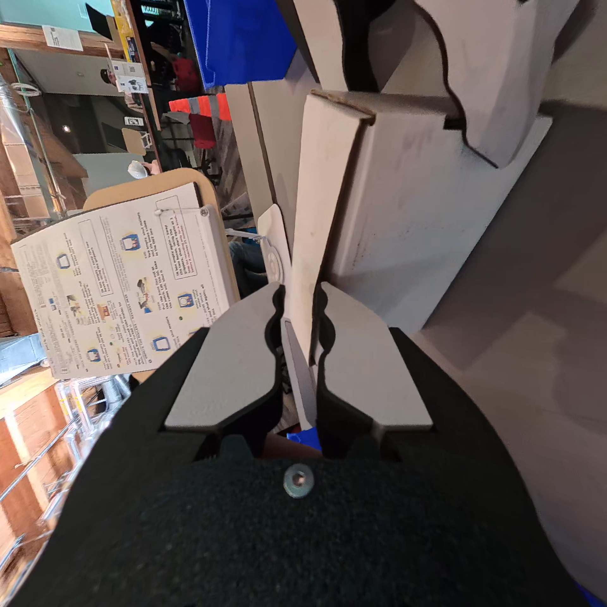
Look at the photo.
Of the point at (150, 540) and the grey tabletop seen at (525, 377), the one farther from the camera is the grey tabletop seen at (525, 377).
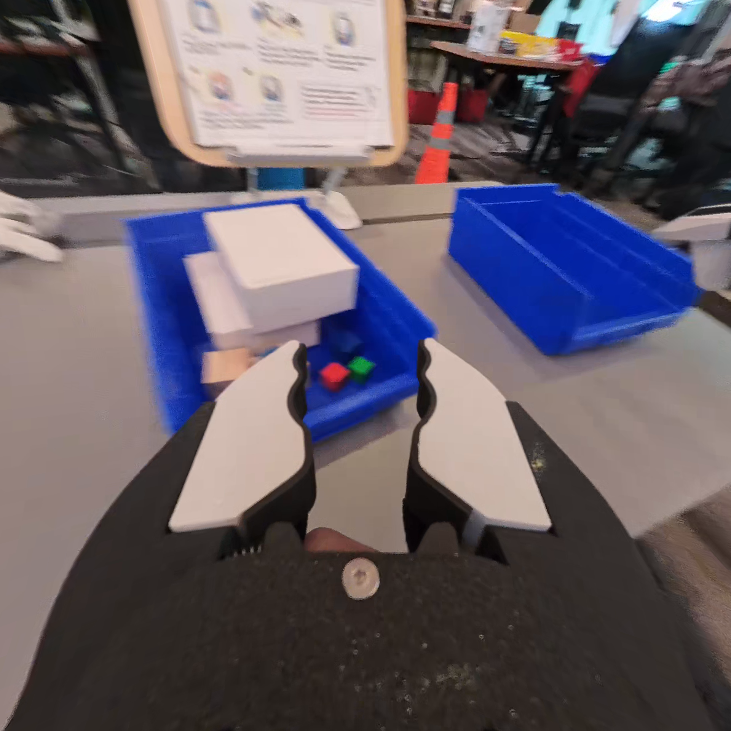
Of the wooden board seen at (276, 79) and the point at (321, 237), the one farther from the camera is the wooden board seen at (276, 79).
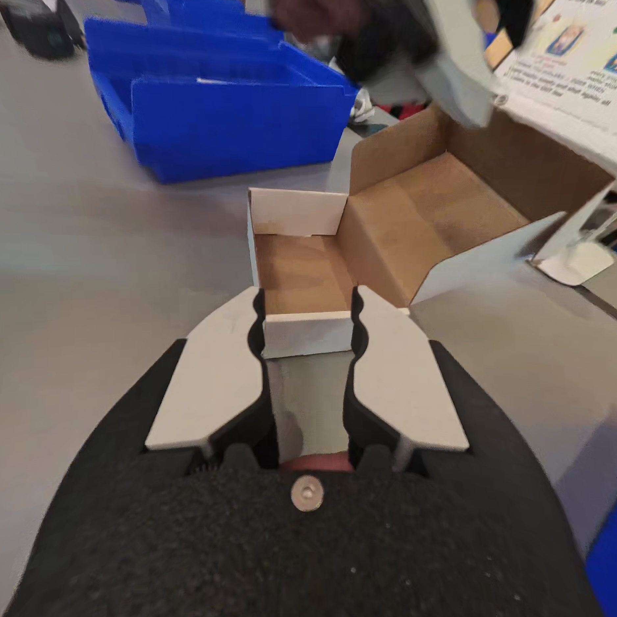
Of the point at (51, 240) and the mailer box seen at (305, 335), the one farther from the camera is the point at (51, 240).
